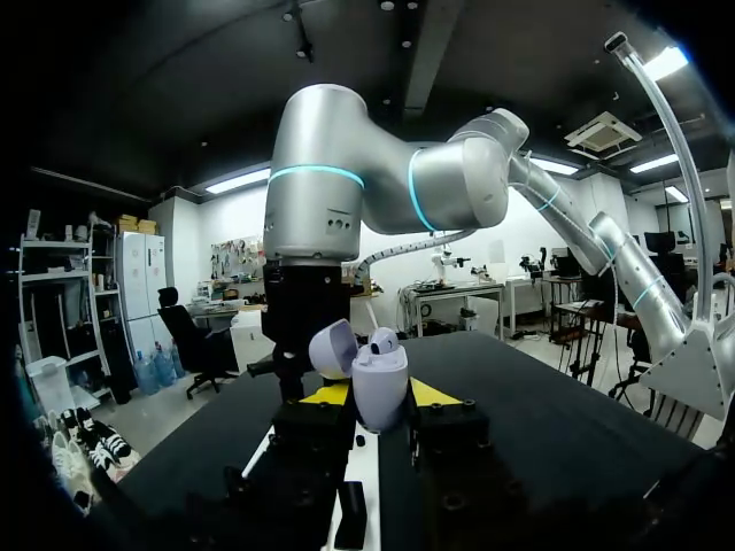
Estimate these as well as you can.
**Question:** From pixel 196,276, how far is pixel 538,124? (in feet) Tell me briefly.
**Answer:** The distance is about 19.5 feet.

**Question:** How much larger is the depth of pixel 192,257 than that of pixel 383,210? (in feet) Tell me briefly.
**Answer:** Looks like 8.8 feet.

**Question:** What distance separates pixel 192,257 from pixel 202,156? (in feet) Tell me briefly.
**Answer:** ~5.3 feet

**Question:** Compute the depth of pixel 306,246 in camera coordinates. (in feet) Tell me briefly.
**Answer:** Looks like 0.6 feet.

